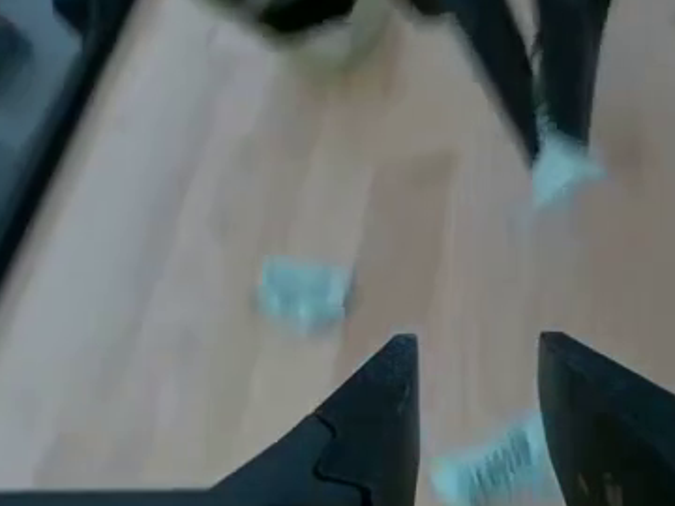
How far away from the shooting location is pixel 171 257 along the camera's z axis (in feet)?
1.31

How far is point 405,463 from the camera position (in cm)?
8.2

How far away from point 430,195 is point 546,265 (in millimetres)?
77

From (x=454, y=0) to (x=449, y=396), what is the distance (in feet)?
0.56

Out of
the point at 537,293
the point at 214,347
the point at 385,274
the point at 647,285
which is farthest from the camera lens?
the point at 214,347

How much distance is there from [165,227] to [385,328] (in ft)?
0.62

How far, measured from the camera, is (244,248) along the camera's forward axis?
36.8cm

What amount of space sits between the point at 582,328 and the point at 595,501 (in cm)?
17.9

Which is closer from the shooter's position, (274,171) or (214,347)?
(214,347)

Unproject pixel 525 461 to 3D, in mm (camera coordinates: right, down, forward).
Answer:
(72, 80, 225)

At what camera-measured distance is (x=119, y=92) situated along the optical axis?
1.746ft

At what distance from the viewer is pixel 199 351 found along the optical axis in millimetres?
349

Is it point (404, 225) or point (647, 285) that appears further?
point (404, 225)

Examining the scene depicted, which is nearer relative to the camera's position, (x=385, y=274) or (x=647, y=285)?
(x=647, y=285)

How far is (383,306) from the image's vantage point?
0.982 ft

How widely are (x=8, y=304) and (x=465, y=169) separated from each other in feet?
1.14

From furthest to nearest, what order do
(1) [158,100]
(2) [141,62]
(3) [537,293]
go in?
(2) [141,62]
(1) [158,100]
(3) [537,293]

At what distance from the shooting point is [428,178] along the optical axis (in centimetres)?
32.1

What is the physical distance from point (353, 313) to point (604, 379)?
229 mm

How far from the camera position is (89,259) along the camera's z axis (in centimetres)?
44.1

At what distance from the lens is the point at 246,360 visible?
32.8cm

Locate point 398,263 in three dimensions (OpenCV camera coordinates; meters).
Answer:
(0.032, 0.005, 0.306)

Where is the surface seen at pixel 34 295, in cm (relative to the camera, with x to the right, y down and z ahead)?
(-21.0, 2.9, 45.5)
